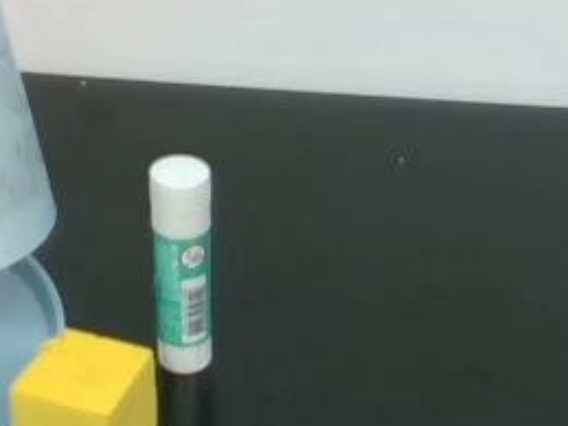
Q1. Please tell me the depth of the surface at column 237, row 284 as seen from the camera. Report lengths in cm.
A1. Its depth is about 50.2 centimetres.

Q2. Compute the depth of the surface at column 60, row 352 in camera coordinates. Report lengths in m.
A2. Estimated at 0.416 metres.

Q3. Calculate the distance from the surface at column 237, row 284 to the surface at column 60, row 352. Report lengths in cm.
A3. That's roughly 10.2 centimetres.

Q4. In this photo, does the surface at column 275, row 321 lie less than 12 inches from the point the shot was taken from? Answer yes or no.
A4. no

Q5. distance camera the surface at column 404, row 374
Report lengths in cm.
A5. Depth: 46.2 centimetres.

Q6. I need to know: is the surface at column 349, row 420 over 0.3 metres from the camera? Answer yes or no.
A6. yes

